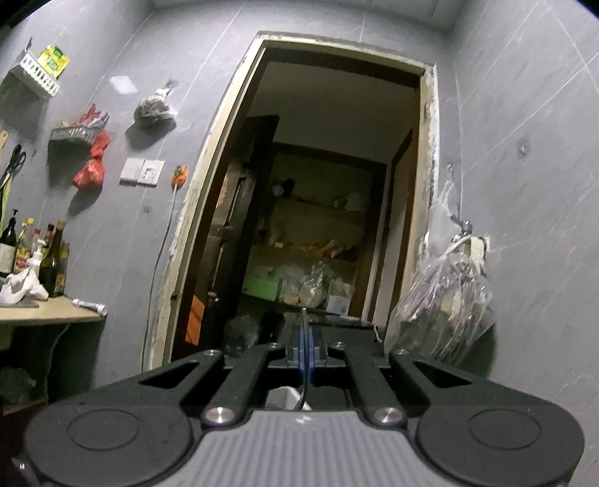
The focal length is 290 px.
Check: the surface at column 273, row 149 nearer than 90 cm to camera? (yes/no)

no

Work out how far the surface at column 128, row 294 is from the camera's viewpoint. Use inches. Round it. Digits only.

31

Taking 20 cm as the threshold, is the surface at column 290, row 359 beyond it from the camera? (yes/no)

no

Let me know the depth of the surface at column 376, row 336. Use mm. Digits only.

1123

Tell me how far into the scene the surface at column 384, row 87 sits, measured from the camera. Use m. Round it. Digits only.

1.36

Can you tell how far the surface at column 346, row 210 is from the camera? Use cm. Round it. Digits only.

209

